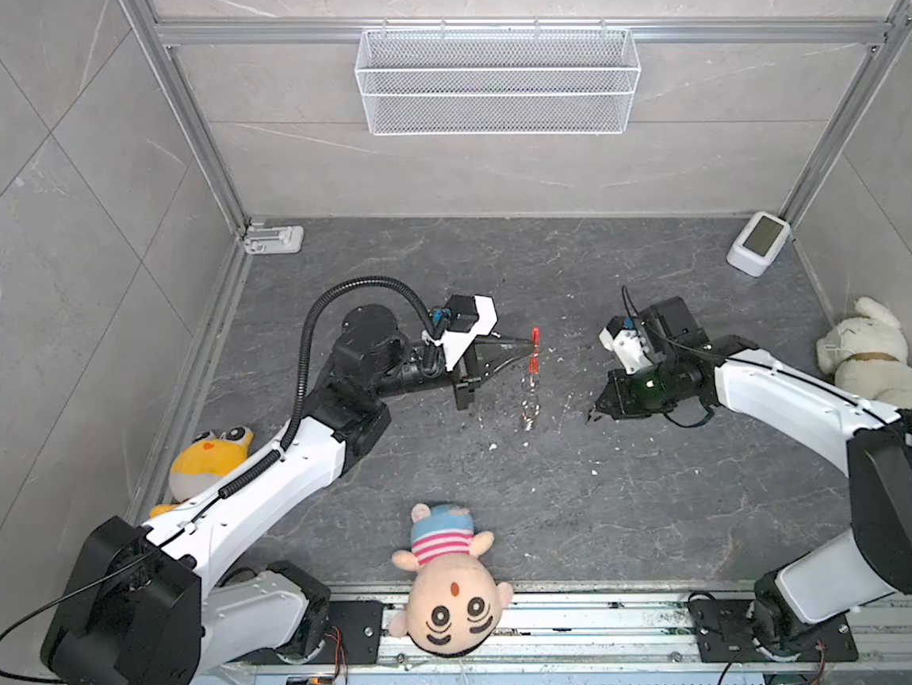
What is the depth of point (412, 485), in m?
0.877
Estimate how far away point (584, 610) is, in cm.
77.6
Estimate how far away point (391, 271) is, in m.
1.149
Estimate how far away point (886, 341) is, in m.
0.934
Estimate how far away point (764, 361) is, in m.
0.623
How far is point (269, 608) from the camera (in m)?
0.586
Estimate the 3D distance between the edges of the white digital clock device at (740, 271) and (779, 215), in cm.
16.2
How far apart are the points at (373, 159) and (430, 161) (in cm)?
11.5
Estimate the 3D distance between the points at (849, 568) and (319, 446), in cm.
51.2
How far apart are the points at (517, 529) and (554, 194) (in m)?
0.672
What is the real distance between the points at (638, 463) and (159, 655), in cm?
67.7
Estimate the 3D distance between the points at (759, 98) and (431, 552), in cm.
94.1
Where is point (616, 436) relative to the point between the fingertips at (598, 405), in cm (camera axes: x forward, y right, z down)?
2.8, 3.4, 5.6
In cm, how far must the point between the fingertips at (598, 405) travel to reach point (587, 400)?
7.3
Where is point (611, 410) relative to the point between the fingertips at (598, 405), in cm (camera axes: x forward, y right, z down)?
-9.2, 0.0, -1.5
